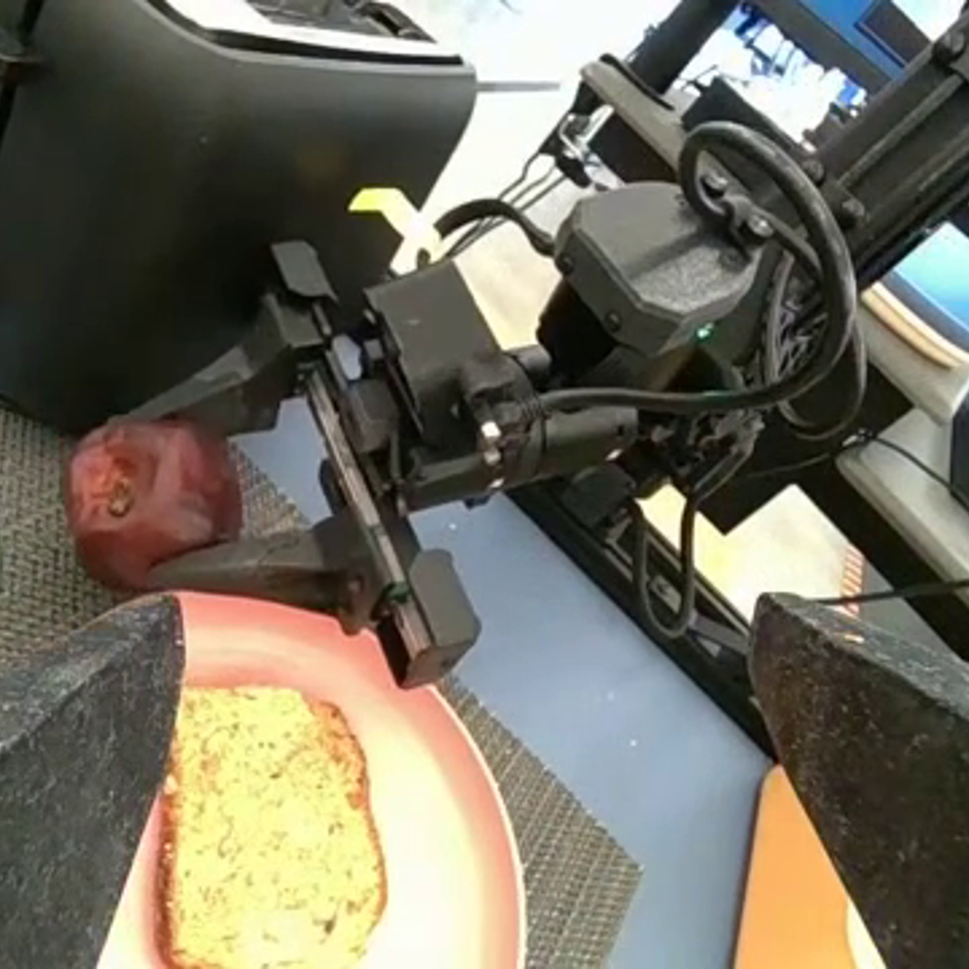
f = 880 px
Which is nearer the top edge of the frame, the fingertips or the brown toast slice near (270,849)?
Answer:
the fingertips
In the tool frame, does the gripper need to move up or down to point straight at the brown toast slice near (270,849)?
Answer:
down
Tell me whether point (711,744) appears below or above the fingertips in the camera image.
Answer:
below
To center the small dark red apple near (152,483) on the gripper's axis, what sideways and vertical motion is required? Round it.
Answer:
9 centimeters to the left and 4 centimeters down
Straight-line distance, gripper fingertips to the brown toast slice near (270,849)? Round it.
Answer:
roughly 22 centimeters
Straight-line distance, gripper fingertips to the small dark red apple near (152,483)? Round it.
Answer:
roughly 21 centimeters
